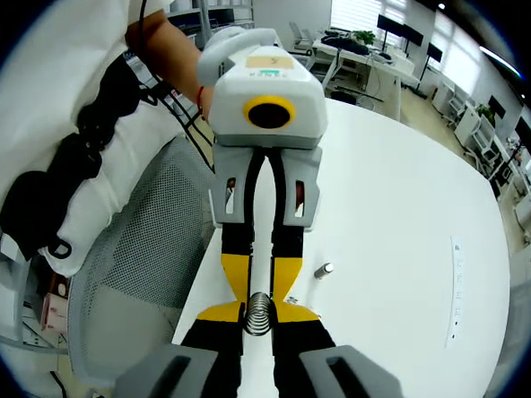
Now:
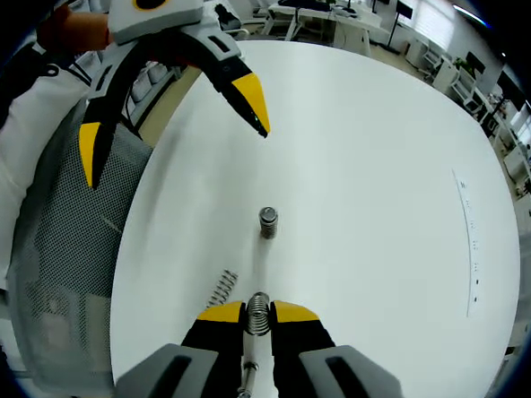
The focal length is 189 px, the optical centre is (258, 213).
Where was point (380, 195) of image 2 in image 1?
[390, 256]
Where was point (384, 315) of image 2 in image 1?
[381, 334]
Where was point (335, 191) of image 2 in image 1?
[362, 251]
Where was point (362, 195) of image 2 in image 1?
[379, 255]
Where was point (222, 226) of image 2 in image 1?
hidden
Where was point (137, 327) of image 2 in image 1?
hidden
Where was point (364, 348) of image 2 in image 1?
[366, 354]
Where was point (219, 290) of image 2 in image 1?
hidden
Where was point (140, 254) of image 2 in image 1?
[221, 277]
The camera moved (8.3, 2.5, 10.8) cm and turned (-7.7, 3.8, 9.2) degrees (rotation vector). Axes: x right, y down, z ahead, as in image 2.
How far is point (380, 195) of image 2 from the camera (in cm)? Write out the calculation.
Match in image 1: (390, 256)
Lens distortion: too large to triangulate
Estimated depth ≈ 21.5 cm
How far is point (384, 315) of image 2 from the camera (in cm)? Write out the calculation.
Match in image 1: (381, 334)
Lens distortion: too large to triangulate
Estimated depth ≈ 16.2 cm
